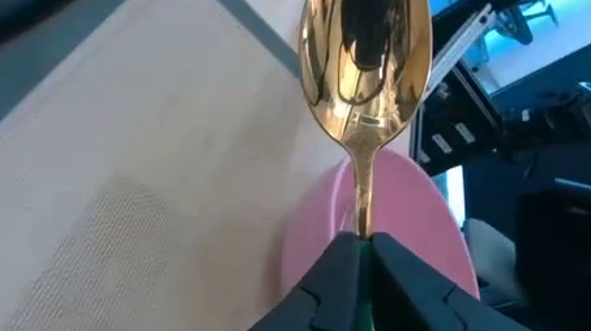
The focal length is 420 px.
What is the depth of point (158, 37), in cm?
26.0
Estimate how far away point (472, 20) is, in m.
0.553
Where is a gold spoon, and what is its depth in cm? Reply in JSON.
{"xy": [365, 21], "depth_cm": 10.7}
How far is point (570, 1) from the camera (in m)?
3.531
